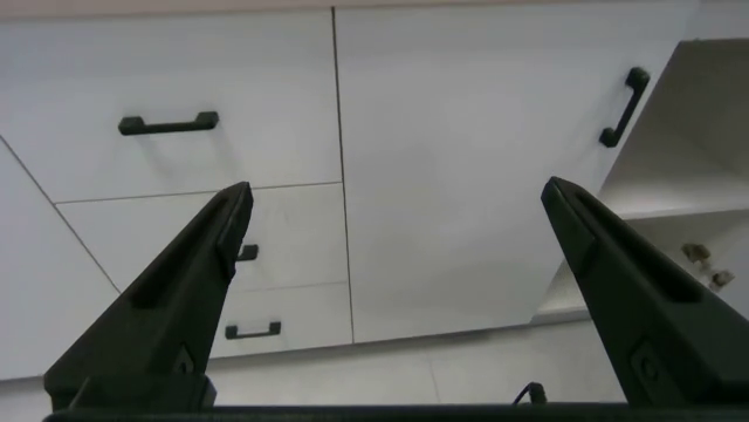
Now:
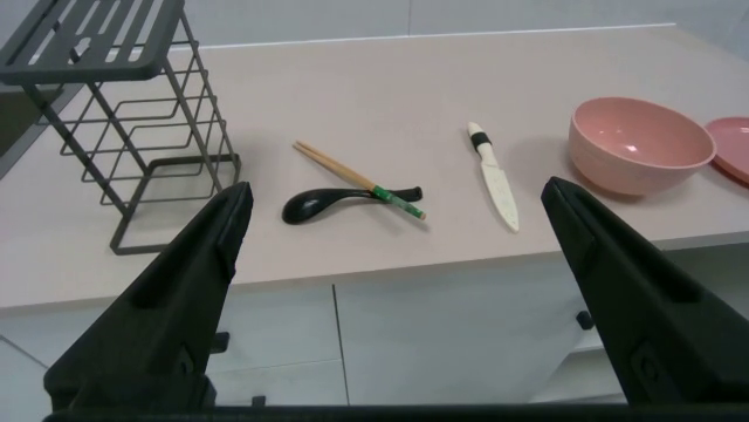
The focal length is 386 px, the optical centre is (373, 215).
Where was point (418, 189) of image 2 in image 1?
out of view
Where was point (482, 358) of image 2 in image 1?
[496, 205]
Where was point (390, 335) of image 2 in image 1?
[396, 140]
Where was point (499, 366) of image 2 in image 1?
[514, 227]
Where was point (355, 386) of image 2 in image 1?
[356, 242]
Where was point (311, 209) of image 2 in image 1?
out of view
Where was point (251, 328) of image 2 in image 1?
[243, 101]
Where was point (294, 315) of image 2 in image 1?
[291, 80]
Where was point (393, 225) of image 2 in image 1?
out of view
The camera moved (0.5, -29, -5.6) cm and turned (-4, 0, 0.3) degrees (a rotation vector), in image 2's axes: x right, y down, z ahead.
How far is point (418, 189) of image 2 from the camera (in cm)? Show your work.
Same point in image 1: out of view, so can't triangulate
Depth by eye ≈ 46.1 cm
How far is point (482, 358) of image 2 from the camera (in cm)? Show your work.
Same point in image 1: (496, 205)
Lens distortion: small
Without the rotation = (496, 205) rotated by (4, 0, -0.3) degrees = (496, 177)
Parallax in y = 177 - 358 = -181 px
Pixels from centre = 177 - 215 = -38 px
Depth = (focal length · move down - pixels from centre · move ahead) / parallax = (386 · (-29) - (-38) · (-5.6)) / (-181) = (-11194 - 212.8) / (-181) = -11406.8 / (-181) = 63.0 cm
